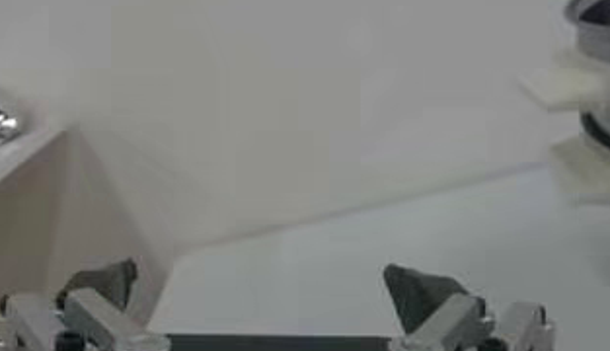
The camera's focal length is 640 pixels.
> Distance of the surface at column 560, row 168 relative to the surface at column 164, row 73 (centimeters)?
My estimate is 45.5 centimeters.
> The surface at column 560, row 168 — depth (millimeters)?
I'd estimate 435 millimeters.
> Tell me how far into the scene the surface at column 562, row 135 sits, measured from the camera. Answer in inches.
About 29.5 inches from the camera.
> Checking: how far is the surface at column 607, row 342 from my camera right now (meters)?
I'd estimate 0.474 meters.
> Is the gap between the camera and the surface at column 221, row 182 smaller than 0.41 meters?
No
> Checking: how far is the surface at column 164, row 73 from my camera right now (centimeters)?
It's 72.9 centimeters away.
